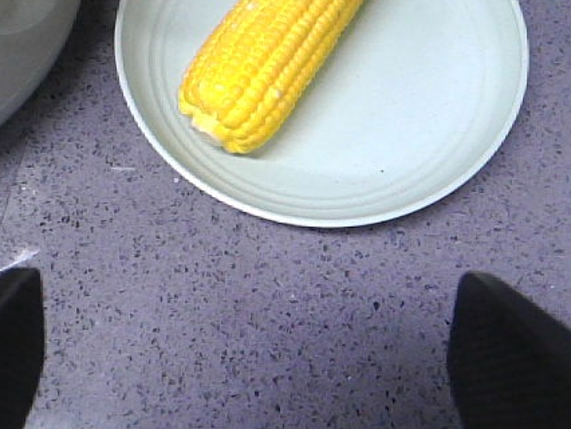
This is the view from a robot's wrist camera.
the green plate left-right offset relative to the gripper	right by 9 centimetres
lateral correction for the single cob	right
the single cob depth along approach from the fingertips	20 centimetres
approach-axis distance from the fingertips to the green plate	21 centimetres
